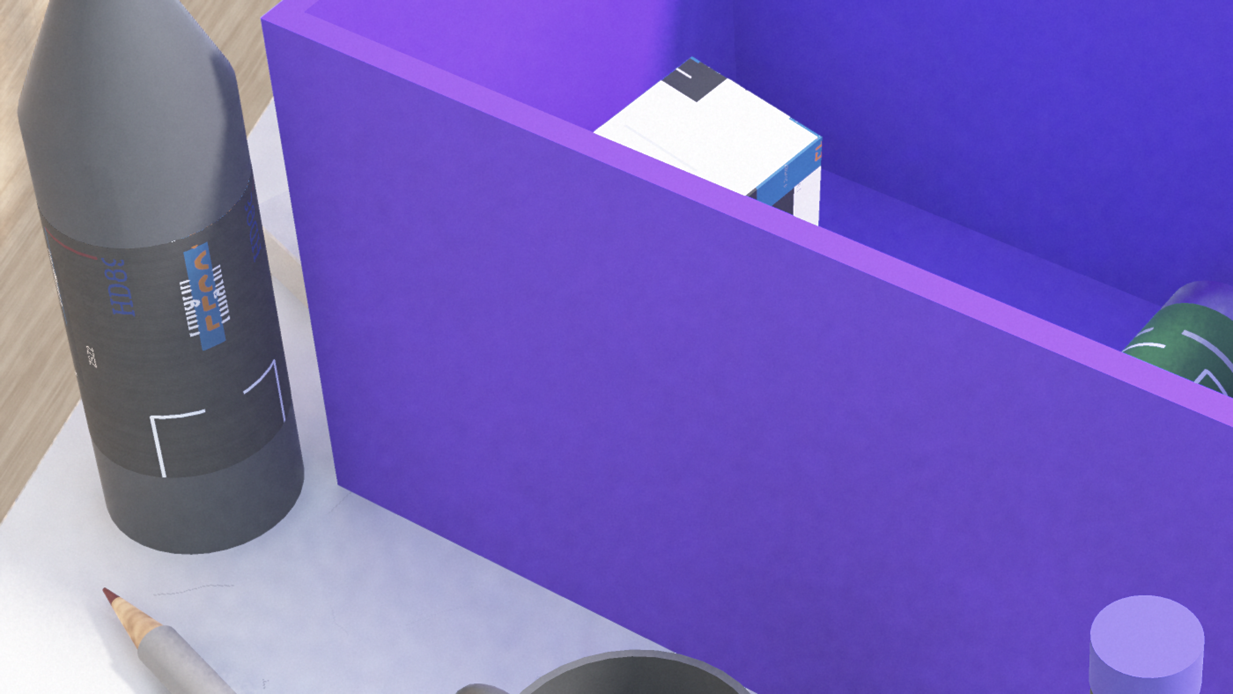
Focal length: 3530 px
Estimate depth: point [1054, 596]. Use centimetres. Roughly is fine. Use a full sentence.
The camera sees point [1054, 596] at a depth of 111 centimetres.

Give me the range from the camera to point [235, 660]. Use centimetres. Roughly is fine. Use a full sentence.
In this image, the depth of point [235, 660] is roughly 127 centimetres.

What's the distance from my viewpoint to point [45, 217] in centimetres? Roughly is fine. Use a full sentence.
Along the camera's viewing axis, point [45, 217] is 122 centimetres out.

I'd like the distance from the camera to point [1192, 254]. Use centimetres. Roughly is fine. Use a full sentence.
From the lens, point [1192, 254] is about 135 centimetres away.

